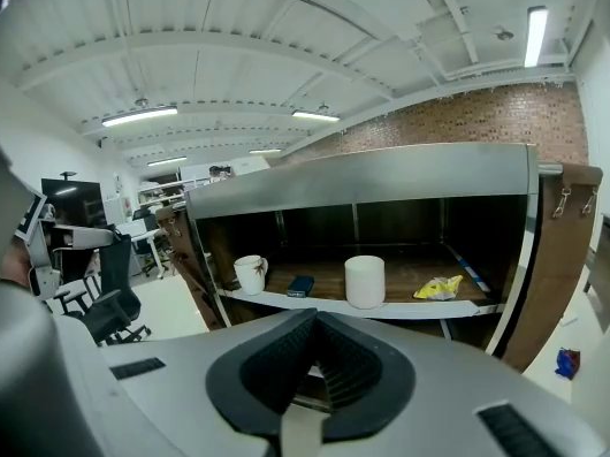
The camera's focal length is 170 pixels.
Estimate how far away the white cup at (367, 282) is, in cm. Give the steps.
Physical span ~ 8.1 cm
Endpoints: (345, 282), (384, 282)
Span in the image = 384 - 345 = 39 px
Depth = focal length * physical span / span in the image = 170 * 8.1 / 39 = 35.3 cm
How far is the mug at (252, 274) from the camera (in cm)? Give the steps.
Physical span ~ 8.4 cm
Endpoints: (237, 279), (266, 270)
Span in the image = sqrt((266 - 237)**2 + (279 - 270)**2) = 30 px
Depth = focal length * physical span / span in the image = 170 * 8.4 / 30 = 47.6 cm
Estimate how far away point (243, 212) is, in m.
0.339
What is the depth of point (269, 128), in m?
4.369
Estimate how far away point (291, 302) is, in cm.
41.6
